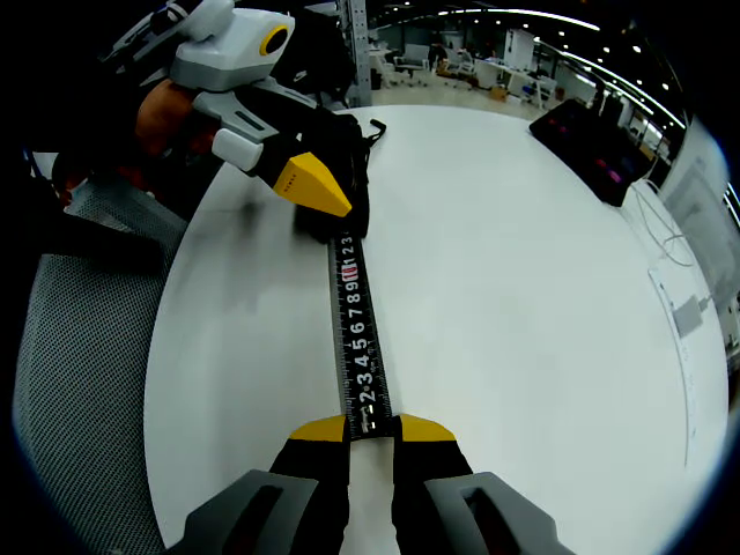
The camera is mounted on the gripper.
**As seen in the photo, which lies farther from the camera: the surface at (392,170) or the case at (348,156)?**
the surface at (392,170)

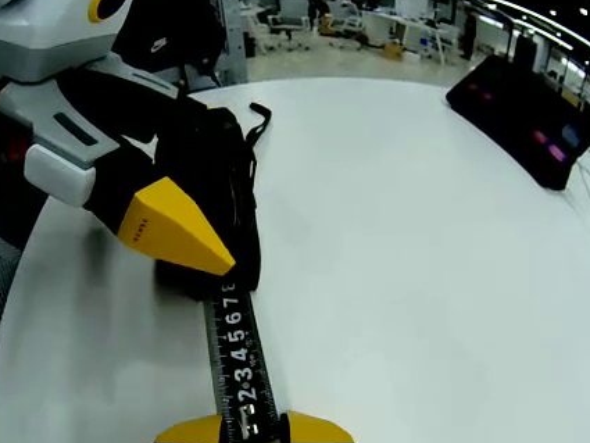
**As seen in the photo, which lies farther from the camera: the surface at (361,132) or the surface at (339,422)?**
the surface at (361,132)

